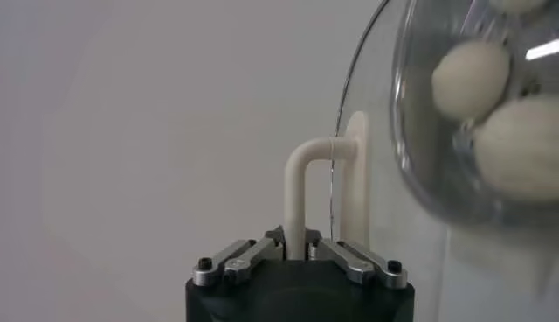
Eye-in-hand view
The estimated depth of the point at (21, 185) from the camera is 520 millimetres.
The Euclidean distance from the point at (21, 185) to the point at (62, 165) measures 81 millimetres.
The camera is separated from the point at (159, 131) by 533 millimetres.
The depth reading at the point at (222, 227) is 542 millimetres.
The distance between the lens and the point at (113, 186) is 531 millimetres.
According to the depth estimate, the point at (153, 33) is 527 millimetres from the camera.
